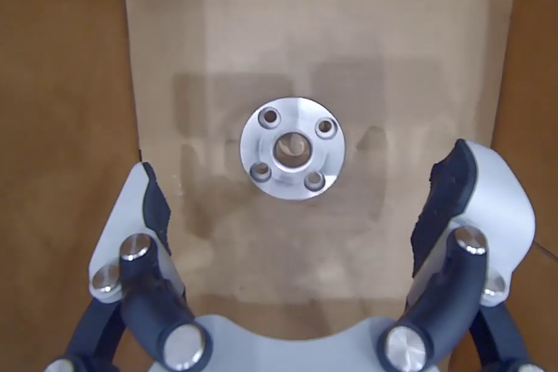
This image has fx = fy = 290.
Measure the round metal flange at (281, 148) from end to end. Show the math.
Physical size: about 5.3 cm
Opposite edges: (240, 148), (344, 148)
Size in pixels = 344 - 240 = 104 px
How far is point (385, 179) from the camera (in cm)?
17.8
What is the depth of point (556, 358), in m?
0.123
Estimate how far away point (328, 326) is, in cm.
20.2
